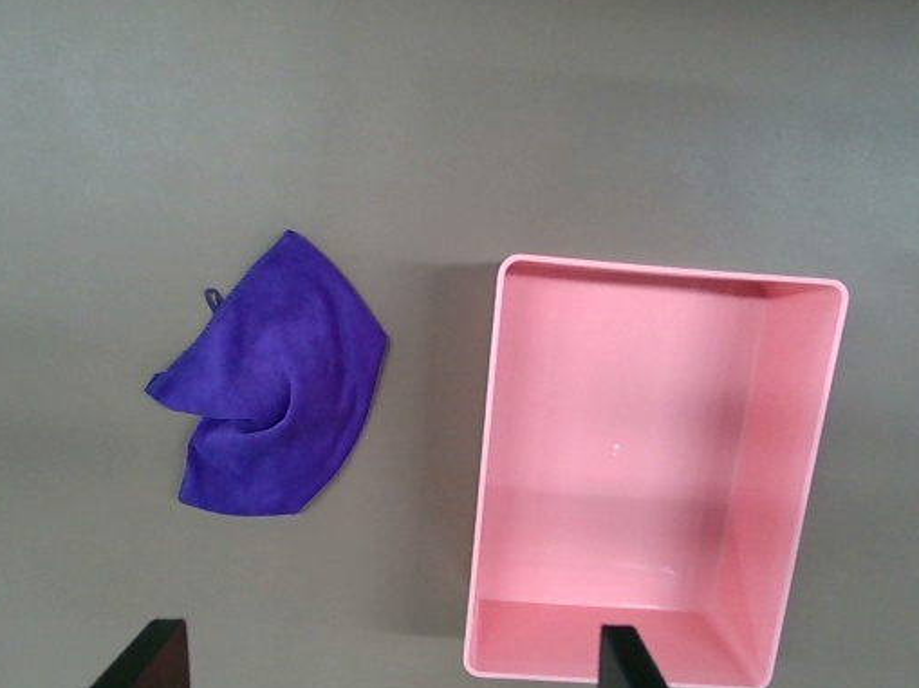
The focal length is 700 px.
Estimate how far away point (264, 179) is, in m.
0.55
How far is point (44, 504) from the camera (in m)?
0.61
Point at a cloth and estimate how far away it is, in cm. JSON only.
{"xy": [278, 378], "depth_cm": 56.3}
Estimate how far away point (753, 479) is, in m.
0.58
